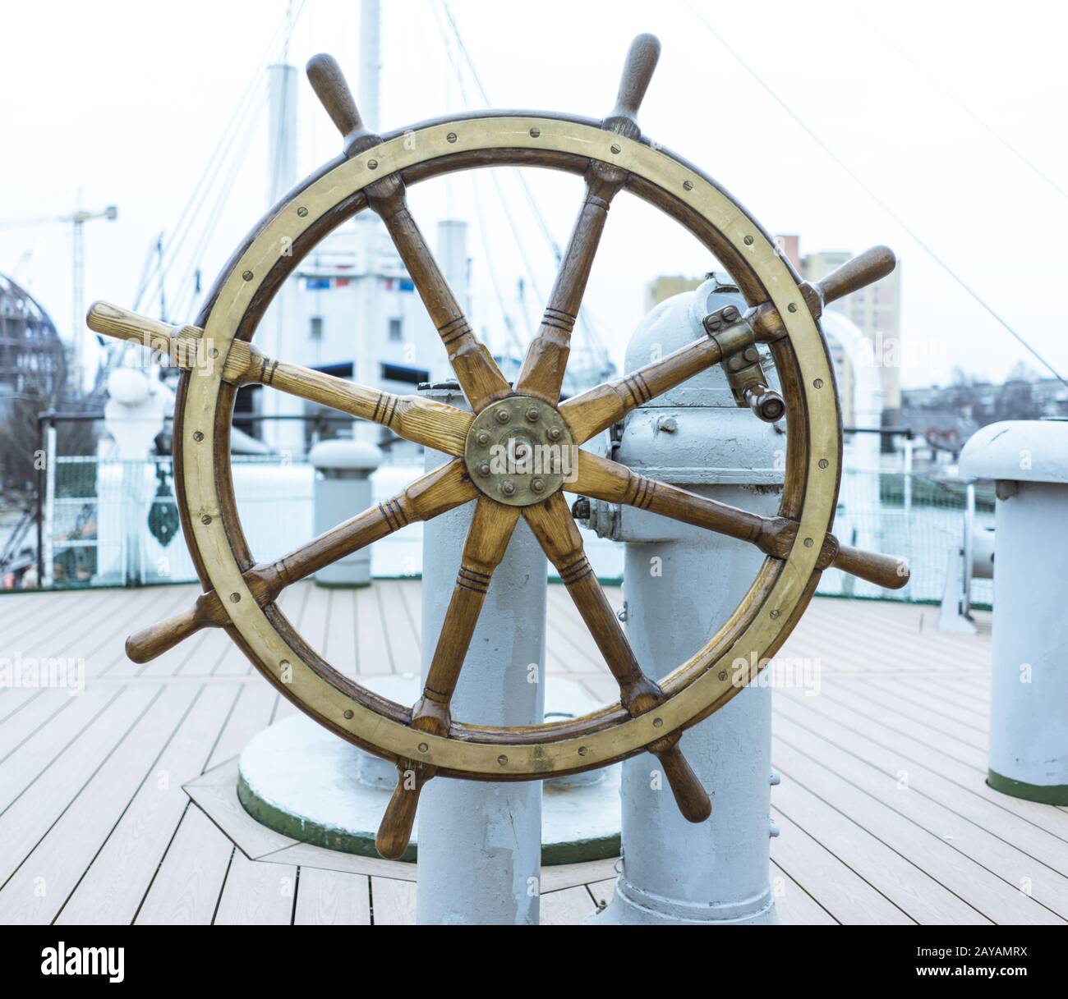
distance the brass wheel rim located at (608, 722) to point (130, 854) = 1.30 meters
the brass wheel rim observed depth = 2.30 meters
point (368, 733) or point (711, 441) farther away = Point (711, 441)
range to point (798, 571) = 2.32 meters
distance point (368, 733) to point (711, 441) = 0.76 meters
point (130, 854) depth (from camera) = 3.15 meters
